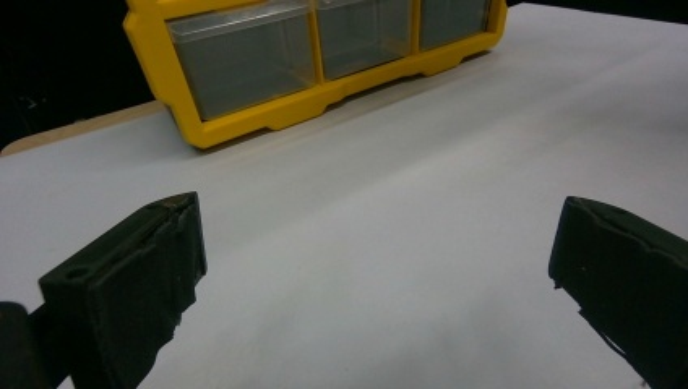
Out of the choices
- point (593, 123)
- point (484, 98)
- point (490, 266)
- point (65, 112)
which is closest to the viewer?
point (490, 266)

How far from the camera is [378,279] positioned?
19.4cm

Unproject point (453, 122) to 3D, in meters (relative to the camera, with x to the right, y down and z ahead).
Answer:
(0.099, -0.066, 0.320)

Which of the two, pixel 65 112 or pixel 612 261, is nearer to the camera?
pixel 612 261

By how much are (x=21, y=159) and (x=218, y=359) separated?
0.311 m

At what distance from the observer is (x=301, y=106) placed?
0.332 m

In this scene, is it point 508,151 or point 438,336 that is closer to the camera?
point 438,336

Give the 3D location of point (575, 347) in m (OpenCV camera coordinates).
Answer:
(0.104, 0.069, 0.157)

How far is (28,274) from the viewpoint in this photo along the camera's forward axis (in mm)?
216

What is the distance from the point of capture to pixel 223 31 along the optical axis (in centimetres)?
26.3

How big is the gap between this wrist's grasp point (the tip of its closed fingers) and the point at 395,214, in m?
0.122

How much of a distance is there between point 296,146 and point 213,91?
0.266ft

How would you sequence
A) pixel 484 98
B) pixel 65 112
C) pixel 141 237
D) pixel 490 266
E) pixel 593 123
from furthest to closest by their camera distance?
1. pixel 65 112
2. pixel 484 98
3. pixel 593 123
4. pixel 490 266
5. pixel 141 237

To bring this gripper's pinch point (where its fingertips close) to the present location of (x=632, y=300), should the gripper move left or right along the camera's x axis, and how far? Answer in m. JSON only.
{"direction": "right", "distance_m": 0.046}

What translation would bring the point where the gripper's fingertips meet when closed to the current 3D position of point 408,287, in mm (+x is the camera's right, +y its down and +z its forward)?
(25, 42, 75)

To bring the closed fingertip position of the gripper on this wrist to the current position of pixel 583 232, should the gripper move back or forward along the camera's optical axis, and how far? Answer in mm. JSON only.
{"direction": "back", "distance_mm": 37}

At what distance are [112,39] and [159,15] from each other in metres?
1.454

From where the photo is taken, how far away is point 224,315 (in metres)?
0.184

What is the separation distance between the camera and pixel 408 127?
0.319 meters

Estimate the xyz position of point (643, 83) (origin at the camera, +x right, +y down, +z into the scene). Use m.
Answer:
(0.302, -0.113, 0.353)

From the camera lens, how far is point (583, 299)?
7.9 cm

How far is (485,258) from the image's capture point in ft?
0.656

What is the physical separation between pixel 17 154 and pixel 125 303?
15.39 inches

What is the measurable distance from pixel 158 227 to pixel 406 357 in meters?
0.128

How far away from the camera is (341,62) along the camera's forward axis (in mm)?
346

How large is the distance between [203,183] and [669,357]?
0.899 feet
